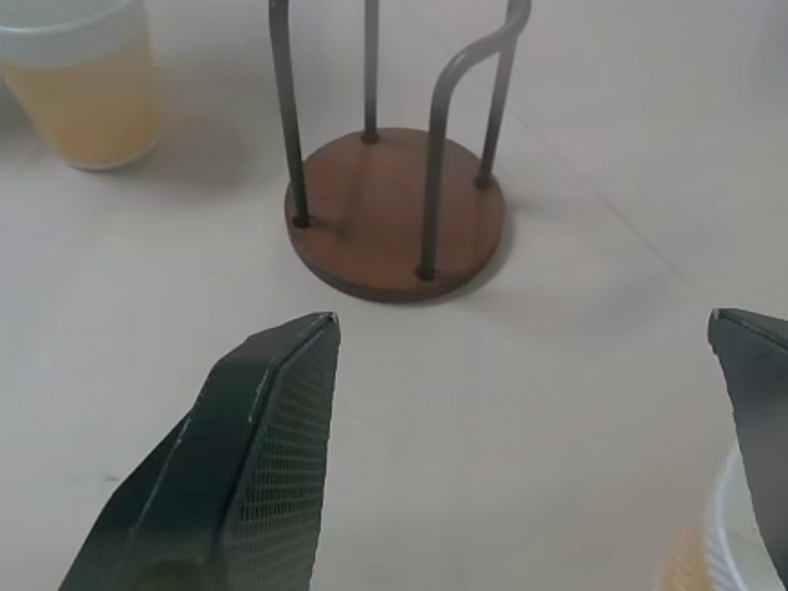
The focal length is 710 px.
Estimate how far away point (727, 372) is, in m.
0.098
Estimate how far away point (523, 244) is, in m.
0.345
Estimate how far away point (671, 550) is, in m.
0.263
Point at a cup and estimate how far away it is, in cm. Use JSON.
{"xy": [64, 44], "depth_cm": 29.1}
